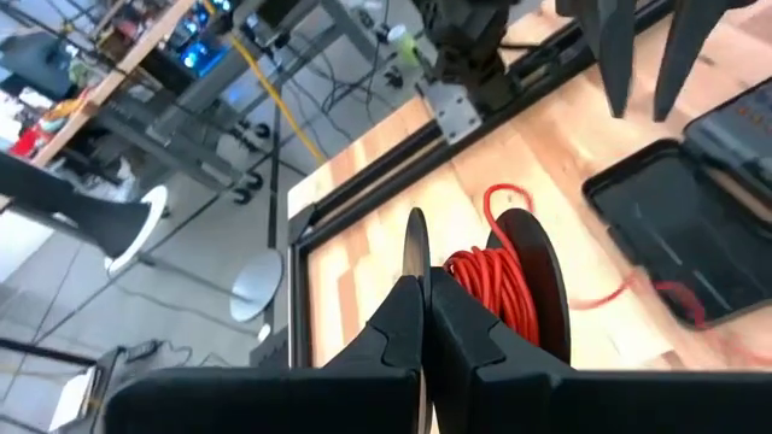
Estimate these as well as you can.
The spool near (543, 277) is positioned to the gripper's right.
